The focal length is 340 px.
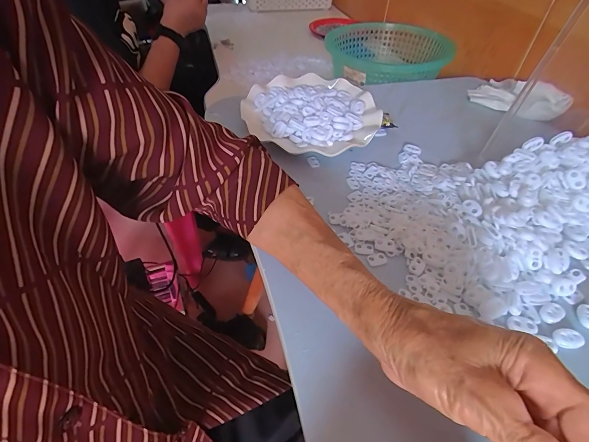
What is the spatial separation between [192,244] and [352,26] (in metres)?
0.733

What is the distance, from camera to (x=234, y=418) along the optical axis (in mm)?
366

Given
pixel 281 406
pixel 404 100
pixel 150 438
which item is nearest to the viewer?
pixel 150 438

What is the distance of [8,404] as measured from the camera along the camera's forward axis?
0.172 metres

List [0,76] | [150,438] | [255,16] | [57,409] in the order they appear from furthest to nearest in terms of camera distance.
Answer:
[255,16] > [150,438] > [57,409] > [0,76]

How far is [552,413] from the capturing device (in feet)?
0.526

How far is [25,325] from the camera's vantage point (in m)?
0.183

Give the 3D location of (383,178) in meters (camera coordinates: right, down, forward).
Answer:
(0.104, -0.050, 0.393)

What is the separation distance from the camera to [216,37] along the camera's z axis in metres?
0.891

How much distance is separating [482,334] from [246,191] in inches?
7.71

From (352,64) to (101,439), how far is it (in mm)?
620

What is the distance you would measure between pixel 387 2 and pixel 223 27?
56.0 centimetres

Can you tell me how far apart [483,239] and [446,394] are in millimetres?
192

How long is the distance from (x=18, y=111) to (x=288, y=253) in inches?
7.09

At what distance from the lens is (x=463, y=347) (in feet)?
0.549

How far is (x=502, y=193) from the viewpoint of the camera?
1.137ft

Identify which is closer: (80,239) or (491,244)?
(80,239)

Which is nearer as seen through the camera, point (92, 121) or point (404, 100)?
point (92, 121)

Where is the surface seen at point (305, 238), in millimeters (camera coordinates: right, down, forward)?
(8, 13, 246)

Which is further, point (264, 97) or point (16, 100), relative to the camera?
point (264, 97)

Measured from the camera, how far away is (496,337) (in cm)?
17.0

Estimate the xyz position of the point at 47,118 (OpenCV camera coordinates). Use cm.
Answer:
(-13.4, -5.6, 18.2)

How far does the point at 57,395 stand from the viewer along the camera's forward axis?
0.651 feet
